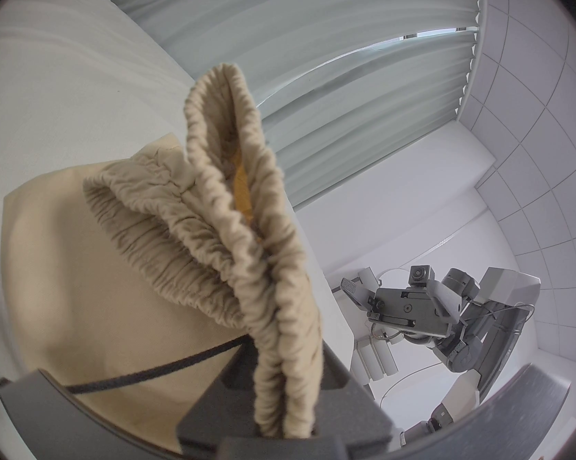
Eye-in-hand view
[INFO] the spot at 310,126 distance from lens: 1.3 meters
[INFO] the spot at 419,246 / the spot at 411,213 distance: 0.5 meters
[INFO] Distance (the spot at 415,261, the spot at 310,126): 2.2 meters
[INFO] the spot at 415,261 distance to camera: 2.2 meters
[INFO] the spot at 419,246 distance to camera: 2.2 meters
